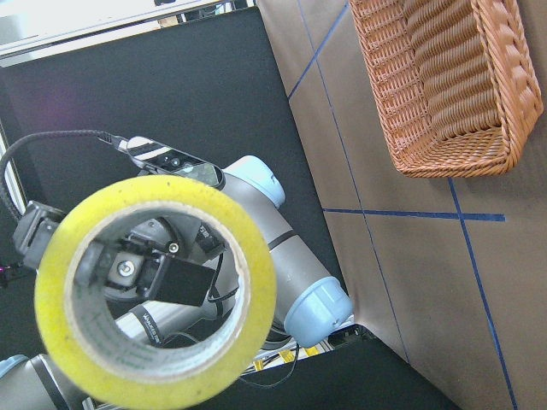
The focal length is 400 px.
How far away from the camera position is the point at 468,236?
578 mm

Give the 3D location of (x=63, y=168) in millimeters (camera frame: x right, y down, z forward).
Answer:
(-685, -114, 1282)

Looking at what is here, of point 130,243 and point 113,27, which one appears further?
point 113,27

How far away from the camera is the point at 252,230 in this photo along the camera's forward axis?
154mm

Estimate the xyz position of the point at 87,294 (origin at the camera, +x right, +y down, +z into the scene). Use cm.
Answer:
(-7.7, 3.7, 16.2)

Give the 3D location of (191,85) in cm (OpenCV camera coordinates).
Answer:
(-28.0, -40.0, 134.0)

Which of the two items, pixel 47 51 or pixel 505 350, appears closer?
pixel 505 350

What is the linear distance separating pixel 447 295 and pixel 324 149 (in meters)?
0.565

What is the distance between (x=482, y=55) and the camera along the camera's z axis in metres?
0.426

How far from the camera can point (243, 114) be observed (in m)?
1.362

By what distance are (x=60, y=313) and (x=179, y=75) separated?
1298 mm

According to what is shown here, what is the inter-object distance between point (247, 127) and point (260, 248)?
1243mm

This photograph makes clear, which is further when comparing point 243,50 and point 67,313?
point 243,50

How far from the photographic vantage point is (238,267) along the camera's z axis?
0.518ft

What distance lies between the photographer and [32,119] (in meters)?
1.287

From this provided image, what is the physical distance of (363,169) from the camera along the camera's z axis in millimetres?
890

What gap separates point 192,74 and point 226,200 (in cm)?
128.7

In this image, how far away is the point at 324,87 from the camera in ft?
3.186

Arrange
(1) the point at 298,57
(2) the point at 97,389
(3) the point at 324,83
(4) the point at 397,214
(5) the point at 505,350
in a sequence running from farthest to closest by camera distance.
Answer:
1. (1) the point at 298,57
2. (3) the point at 324,83
3. (4) the point at 397,214
4. (5) the point at 505,350
5. (2) the point at 97,389

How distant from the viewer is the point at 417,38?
1.738ft

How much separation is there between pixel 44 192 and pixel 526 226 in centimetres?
132.3

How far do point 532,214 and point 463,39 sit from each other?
0.702 feet

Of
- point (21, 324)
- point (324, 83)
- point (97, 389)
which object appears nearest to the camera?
point (97, 389)
